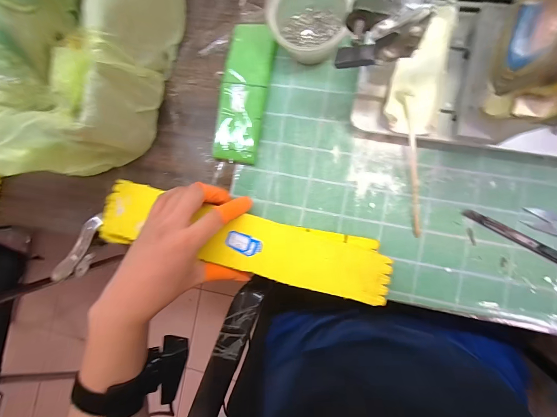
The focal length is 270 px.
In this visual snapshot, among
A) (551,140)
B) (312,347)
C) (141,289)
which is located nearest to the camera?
(141,289)

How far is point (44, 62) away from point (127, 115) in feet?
0.42

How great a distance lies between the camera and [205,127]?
0.36 meters

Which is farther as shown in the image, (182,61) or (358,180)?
(182,61)

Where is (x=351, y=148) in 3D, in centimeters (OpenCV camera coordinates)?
(8.9, -7.4, 32.7)

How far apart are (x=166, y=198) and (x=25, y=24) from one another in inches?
10.10

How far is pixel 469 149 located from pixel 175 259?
346mm

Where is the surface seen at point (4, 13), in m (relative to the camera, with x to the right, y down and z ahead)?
(-0.298, -0.212, 0.297)

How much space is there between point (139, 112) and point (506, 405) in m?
0.52

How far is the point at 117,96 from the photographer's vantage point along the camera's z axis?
300 mm

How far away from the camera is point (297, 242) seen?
12.09 inches

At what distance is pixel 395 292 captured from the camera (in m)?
0.30

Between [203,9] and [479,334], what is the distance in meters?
0.61

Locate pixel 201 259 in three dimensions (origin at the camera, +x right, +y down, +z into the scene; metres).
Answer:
(-0.089, 0.060, 0.309)

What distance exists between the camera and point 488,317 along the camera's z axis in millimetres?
284

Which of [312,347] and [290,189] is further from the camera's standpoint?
[312,347]

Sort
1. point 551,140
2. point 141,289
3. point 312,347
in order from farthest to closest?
1. point 312,347
2. point 551,140
3. point 141,289

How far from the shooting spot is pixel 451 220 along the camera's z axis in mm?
306

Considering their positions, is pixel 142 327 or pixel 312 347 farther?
pixel 312 347

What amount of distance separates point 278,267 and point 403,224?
155mm

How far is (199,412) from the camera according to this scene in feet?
1.24

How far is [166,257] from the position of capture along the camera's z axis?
0.26m

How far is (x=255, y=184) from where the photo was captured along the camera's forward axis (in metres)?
0.34
